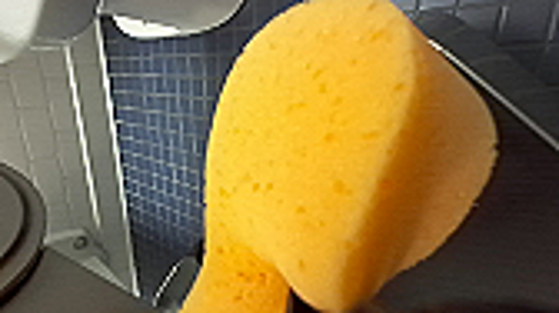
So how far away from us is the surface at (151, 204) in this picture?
1.024m
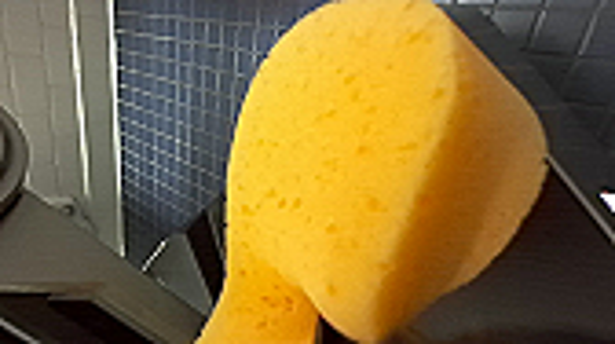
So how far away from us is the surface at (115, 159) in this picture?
1.119m
